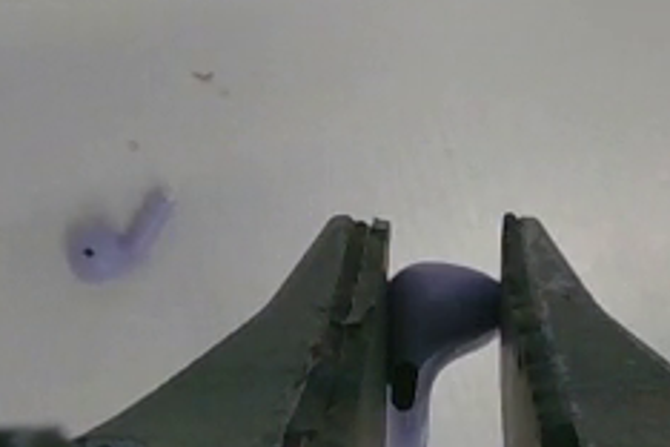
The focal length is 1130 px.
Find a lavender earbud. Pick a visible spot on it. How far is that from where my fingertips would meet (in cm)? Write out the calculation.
Where the fingertips would meet: pixel (445, 242), depth: about 14.9 cm
Lavender earbud: pixel (104, 253), depth: about 31.2 cm
Forward = object depth - fingertip depth = 31.2 - 14.9 = 16.3 cm
Right of the fingertips: about -9.5 cm
Down from the fingertips: about 2.3 cm
Distance = sqrt(forward^2 + right^2 + down^2) = sqrt(16.3^2 + (-9.5)^2 + 2.3^2) = 19.0 cm
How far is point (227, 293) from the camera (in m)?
0.318
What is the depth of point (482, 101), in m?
0.335
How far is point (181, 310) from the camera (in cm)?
31.5
